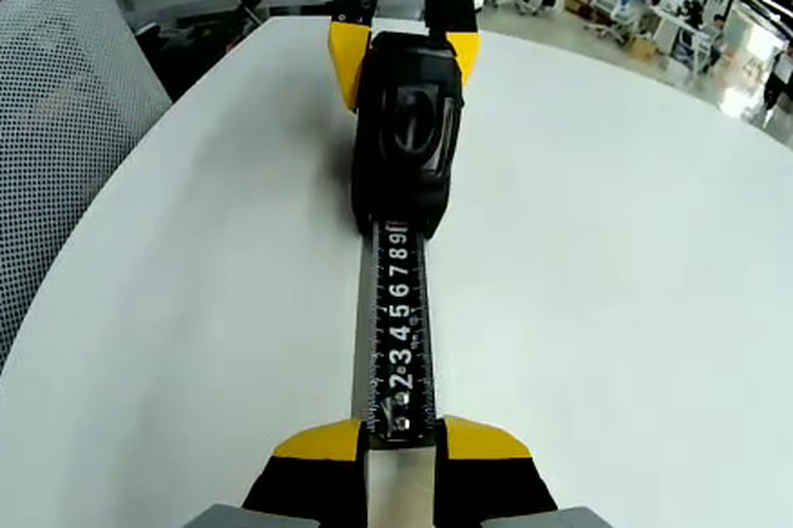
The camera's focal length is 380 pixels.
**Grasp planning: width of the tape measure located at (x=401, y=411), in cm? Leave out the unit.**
2.1

